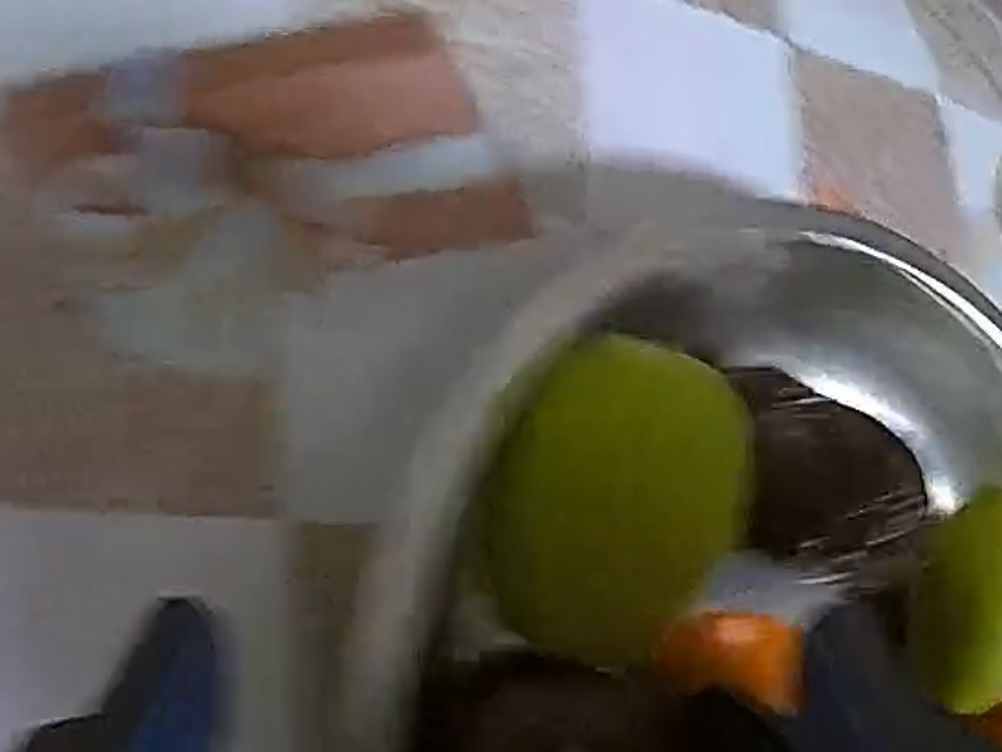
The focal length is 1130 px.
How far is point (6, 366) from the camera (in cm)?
16.3
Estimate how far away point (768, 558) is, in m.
0.225
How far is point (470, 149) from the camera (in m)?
0.219
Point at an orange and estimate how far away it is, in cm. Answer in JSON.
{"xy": [717, 648], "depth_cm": 18.8}
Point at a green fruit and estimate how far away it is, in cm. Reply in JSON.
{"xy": [626, 467], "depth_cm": 17.0}
